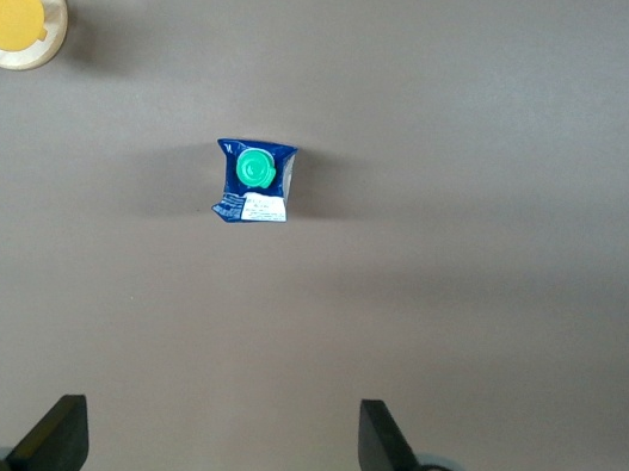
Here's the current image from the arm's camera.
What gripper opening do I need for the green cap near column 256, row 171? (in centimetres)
Maybe 3.2 centimetres.

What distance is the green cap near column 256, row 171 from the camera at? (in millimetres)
Depth: 390 millimetres.

